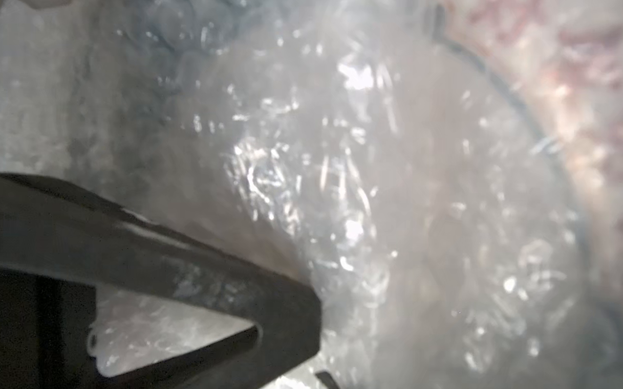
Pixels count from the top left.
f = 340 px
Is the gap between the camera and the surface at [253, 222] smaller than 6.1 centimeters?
nope
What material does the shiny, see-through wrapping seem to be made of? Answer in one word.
Plastic
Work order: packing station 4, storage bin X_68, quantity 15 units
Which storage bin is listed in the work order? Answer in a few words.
Storage bin X_68
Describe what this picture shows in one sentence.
A blurry close-up shows a dark gripper finger in front of something pale and rounded covered in shiny, clear wrapping.
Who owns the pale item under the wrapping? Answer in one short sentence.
The photo can't tell us who owns it.
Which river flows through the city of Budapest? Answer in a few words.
The Danube
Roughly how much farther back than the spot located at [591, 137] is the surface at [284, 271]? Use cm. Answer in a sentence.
Depth difference is 3.6 centimeters.
